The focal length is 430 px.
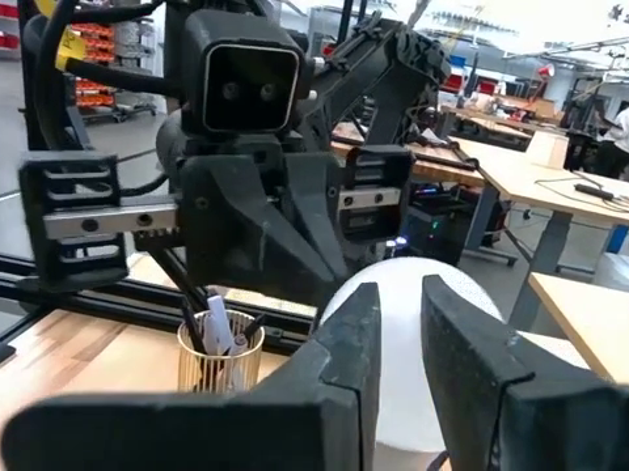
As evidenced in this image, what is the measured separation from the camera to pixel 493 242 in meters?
3.152

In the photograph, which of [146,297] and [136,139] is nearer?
[146,297]

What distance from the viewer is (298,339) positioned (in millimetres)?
555

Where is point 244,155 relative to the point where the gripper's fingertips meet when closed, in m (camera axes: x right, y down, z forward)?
(-0.050, -0.052, 0.077)

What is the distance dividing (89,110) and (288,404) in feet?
15.872

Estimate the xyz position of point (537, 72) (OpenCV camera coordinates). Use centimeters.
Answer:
(243.8, -177.9, 437.7)

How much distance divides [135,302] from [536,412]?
605mm

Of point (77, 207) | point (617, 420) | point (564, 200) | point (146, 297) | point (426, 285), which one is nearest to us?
point (617, 420)

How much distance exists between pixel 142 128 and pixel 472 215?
346.6cm

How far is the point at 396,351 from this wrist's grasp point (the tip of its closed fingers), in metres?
0.012

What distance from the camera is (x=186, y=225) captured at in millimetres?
183

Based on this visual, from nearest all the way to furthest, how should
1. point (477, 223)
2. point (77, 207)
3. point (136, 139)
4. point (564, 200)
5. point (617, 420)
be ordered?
point (617, 420) < point (77, 207) < point (564, 200) < point (477, 223) < point (136, 139)

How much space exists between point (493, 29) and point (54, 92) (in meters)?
4.967

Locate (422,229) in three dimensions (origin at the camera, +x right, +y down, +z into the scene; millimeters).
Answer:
(597, -33, 2285)

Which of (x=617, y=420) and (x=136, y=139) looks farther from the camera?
(x=136, y=139)

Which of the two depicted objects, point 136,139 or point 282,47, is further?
point 136,139

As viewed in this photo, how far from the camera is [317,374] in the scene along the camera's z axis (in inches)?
2.42

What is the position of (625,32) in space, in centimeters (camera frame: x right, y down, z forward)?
(319.5, -209.3, 401.9)

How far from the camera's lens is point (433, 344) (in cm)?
9.1

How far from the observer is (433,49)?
44.7 centimetres

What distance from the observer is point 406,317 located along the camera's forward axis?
0.111 m

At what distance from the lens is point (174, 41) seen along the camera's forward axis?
0.745 feet

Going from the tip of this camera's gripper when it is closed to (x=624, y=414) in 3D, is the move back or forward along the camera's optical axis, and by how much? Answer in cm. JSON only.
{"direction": "back", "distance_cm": 7.3}

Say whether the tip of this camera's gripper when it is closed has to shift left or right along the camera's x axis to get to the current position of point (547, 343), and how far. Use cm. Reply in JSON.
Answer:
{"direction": "right", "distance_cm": 36.2}

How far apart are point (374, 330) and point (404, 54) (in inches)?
16.19

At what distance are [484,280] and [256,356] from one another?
98.57 inches

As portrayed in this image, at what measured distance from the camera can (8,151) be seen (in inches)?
133.32
